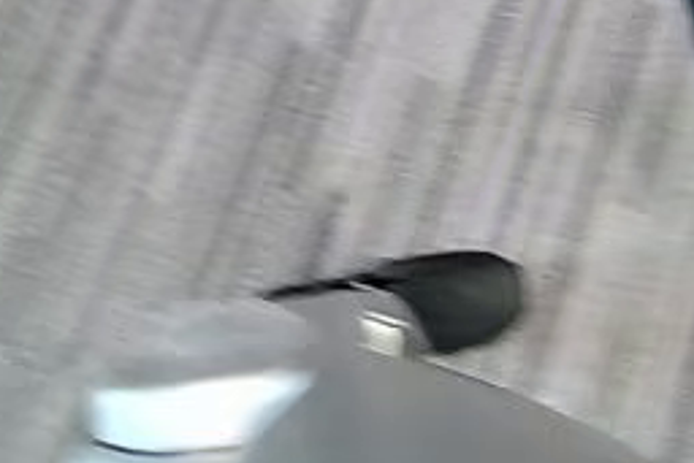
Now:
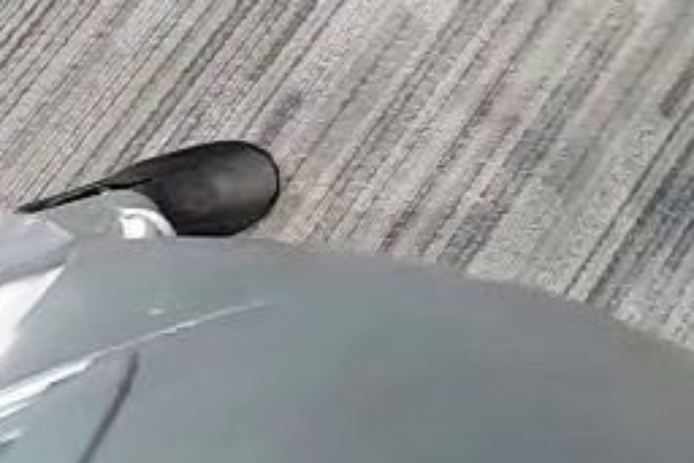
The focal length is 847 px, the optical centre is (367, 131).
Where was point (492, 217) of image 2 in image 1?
[570, 261]
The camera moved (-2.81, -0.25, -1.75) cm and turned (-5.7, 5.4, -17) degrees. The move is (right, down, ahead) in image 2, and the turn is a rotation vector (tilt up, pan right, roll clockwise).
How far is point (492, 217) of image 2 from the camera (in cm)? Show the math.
Match in image 1: (570, 261)
Lens distortion: small
Without the rotation = (570, 261) rotated by (5.7, -5.4, 17) degrees = (453, 216)
Parallax in x = 453 - 492 = -39 px
Pixels from centre = 453 - 367 = 86 px
Depth = (focal length * move right - pixels from centre * move ahead) / parallax = (847 * (-2.81) - 86 * (-1.75)) / (-39) = (-2380.07 - (-150.5)) / (-39) = -2229.57 / (-39) = 57.2 cm
